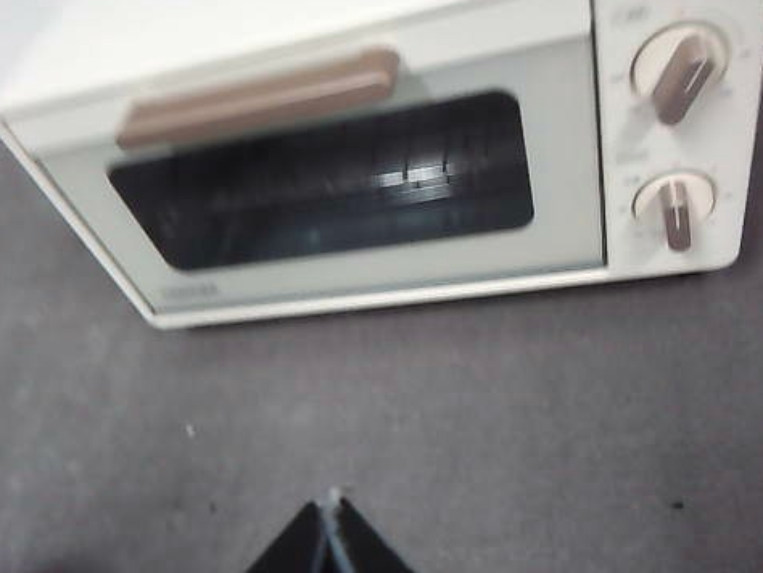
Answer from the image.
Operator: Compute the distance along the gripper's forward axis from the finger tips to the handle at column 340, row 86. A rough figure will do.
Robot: 21 cm.
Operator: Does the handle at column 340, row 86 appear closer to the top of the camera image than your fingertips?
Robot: Yes.
